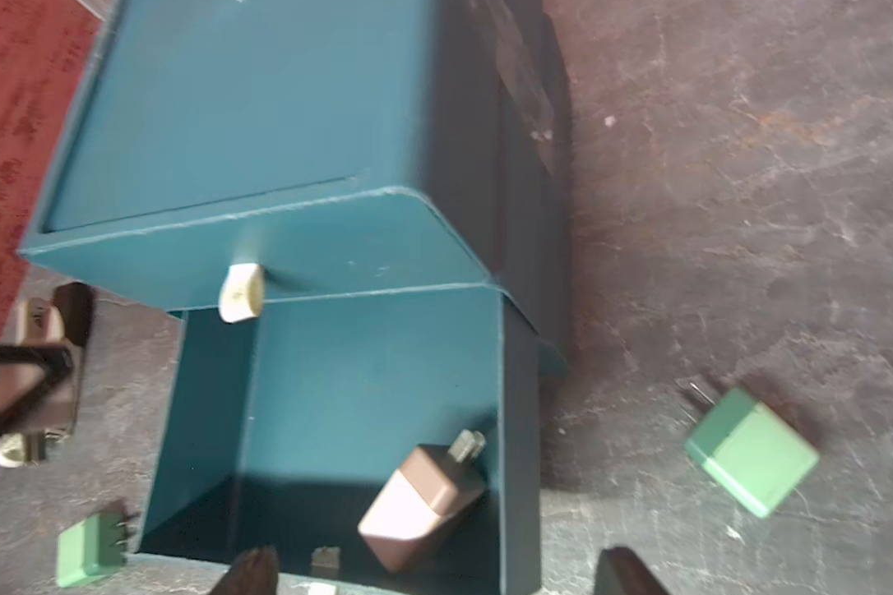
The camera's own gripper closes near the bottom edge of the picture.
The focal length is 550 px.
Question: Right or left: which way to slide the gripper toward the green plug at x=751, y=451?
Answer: Right

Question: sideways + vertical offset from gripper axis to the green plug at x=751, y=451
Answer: 15.4 cm to the right / 10.3 cm down

